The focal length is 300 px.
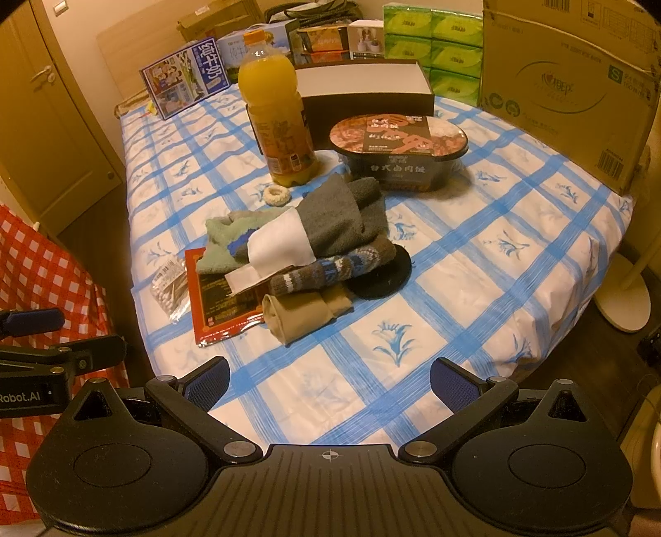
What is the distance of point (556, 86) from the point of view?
38.8 centimetres

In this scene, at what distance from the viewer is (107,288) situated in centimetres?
112.0

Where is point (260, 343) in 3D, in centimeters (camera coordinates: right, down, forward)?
(-8.2, 6.9, 35.6)

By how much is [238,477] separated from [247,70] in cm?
47.3

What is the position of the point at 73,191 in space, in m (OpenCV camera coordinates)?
(-1.670, -0.618, 1.420)

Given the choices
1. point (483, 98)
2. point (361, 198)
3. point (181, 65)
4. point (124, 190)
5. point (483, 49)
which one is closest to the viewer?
point (361, 198)

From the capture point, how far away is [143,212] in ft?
1.80

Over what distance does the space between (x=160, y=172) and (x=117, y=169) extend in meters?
1.40

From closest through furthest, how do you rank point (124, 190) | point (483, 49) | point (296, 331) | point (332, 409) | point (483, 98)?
point (332, 409) < point (296, 331) < point (483, 49) < point (483, 98) < point (124, 190)

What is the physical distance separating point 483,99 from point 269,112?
539mm

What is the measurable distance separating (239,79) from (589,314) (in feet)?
3.81

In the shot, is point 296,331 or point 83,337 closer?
point 296,331

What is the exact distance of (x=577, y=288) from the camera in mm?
340

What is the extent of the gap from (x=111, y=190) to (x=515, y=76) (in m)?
2.18

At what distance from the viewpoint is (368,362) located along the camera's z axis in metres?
0.32

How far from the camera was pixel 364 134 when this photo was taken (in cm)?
42.4

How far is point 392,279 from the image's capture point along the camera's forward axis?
1.229 ft

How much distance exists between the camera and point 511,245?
1.248 ft

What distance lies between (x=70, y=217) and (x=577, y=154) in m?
2.52

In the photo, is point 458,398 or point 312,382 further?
point 312,382

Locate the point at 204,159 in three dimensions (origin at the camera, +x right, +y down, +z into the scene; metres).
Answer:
(-0.286, -0.288, 0.623)

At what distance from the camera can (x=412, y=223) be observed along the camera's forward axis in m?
0.43

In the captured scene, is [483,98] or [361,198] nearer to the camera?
[361,198]
